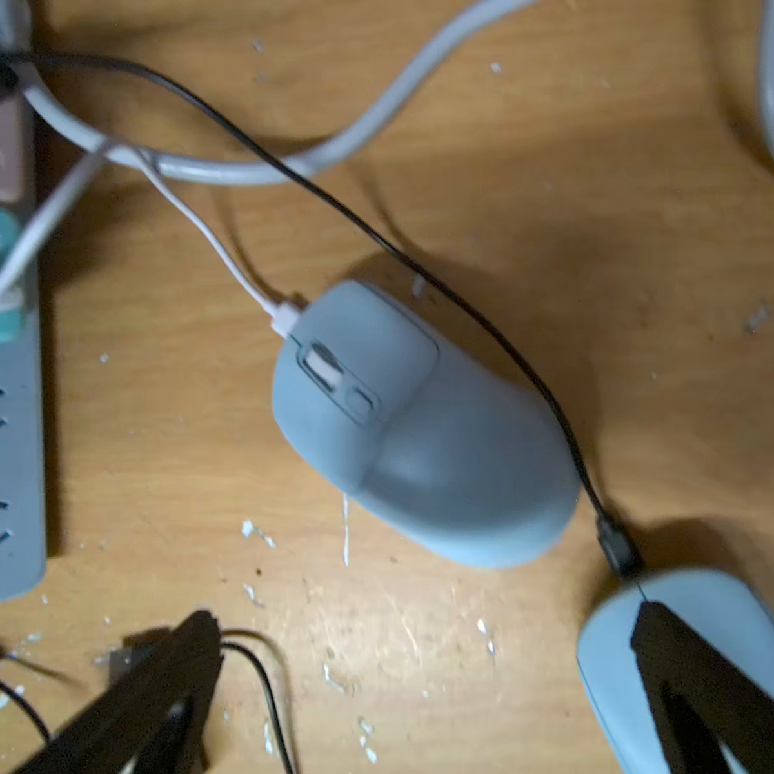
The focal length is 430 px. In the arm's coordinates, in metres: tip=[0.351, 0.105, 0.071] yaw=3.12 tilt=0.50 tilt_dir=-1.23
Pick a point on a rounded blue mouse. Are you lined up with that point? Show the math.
Rounded blue mouse: pixel (420, 429)
Spot straight below the gripper: (441, 565)
Offset right in the image: about -0.006 m
Offset up in the image: about 0.038 m
Image right, in the arm's axes = (cos(yaw), sin(yaw)) = (cos(3.12), sin(3.12)) = (-1.000, 0.022)
Image up, in the arm's axes = (-sin(yaw), cos(yaw)) = (-0.022, -1.000)
Move = offset right * image right + offset up * image up = -0.006 * (-1.000, 0.022) + 0.038 * (-0.022, -1.000) = (0.005, -0.038) m
Goal = tip + move = (0.351, 0.105) + (0.005, -0.038) = (0.356, 0.067) m
Distance to move = sqrt(0.005^2 + (-0.038)^2) = 0.038 m
Lined up (within 0.02 m)? 0.038 >= 0.02, so no
